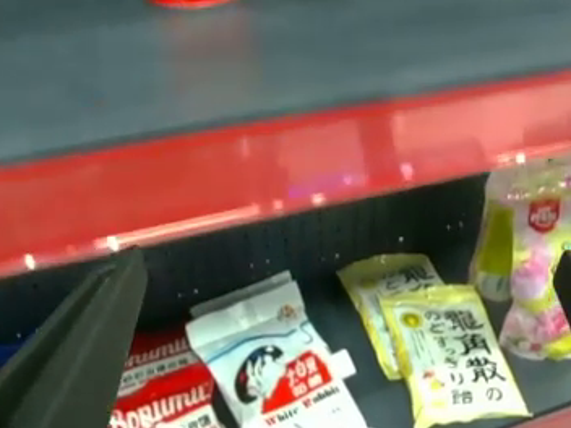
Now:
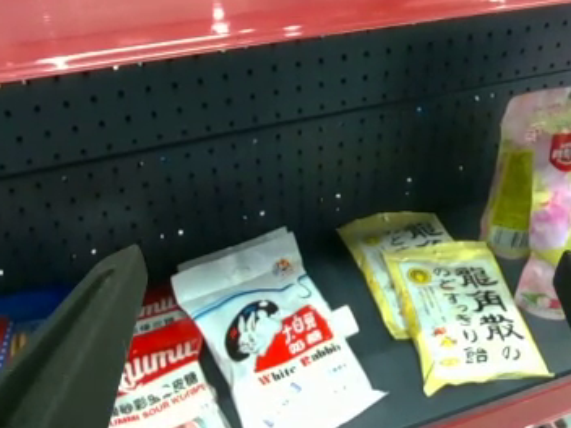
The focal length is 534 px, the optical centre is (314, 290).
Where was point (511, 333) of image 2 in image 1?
[495, 375]
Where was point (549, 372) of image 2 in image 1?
[528, 412]
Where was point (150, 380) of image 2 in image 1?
[167, 421]
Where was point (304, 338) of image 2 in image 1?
[306, 381]
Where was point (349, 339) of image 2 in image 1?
[347, 381]
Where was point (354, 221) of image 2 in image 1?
[352, 263]
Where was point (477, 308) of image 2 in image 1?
[464, 351]
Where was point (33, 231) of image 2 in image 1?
[60, 282]
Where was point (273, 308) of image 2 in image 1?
[278, 353]
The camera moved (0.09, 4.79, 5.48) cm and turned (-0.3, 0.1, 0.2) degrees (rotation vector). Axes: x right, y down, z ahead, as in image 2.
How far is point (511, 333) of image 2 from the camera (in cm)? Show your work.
In image 1: (495, 375)
Lens distortion: small
With the camera's turn undone = (495, 375) rotated by (0.3, -0.1, -0.2) degrees = (494, 371)
Shift in y = 371 - 333 = 38 px
Pixels from centre = 371 - 290 = 81 px
Depth = (focal length * move down - pixels from centre * move ahead) / shift = (534 * 4.79 - 81 * 5.48) / 38 = (2557.86 - 443.88) / 38 = 2113.98 / 38 = 55.6 cm
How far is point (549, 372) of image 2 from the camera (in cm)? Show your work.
In image 1: (528, 412)
Lens distortion: small
With the camera's turn undone = (528, 412) rotated by (0.3, -0.1, -0.2) degrees = (527, 408)
Shift in y = 408 - 372 = 36 px
Pixels from centre = 408 - 290 = 118 px
Depth = (focal length * move down - pixels from centre * move ahead) / shift = (534 * 4.79 - 118 * 5.48) / 36 = (2557.86 - 646.64) / 36 = 1911.22 / 36 = 53.1 cm
